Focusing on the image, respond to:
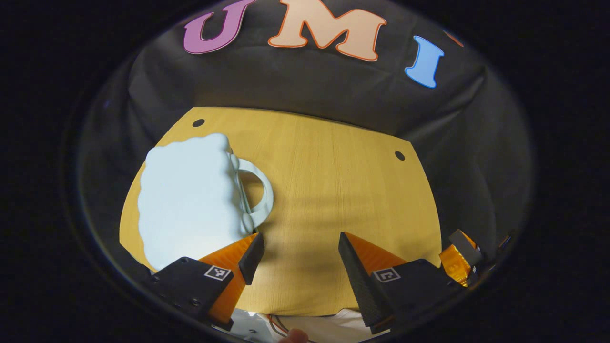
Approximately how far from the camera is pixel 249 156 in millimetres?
432

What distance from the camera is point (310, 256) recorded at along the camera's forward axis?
0.982 ft

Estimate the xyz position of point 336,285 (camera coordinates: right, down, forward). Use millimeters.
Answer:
(75, 292, 261)

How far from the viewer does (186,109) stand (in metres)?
0.529

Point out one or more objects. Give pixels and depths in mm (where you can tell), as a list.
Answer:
- wooden table (343, 190): 414 mm
- pale suitcase (188, 195)

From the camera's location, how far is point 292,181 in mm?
405

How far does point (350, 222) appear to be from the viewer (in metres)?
0.362

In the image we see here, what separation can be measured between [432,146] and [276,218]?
0.771m

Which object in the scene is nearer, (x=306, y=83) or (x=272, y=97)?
(x=306, y=83)

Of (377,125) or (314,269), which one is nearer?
(314,269)

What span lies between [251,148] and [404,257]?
0.601m

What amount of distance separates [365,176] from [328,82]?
0.378m

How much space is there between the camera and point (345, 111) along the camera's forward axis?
1.739 feet

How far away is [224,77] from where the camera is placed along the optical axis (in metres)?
0.398

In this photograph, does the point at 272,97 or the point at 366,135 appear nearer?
the point at 272,97

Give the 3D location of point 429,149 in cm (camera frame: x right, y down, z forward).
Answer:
(61.8, -14.4, 56.2)

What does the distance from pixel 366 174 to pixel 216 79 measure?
2.231 ft

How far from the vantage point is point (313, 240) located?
1.060 ft
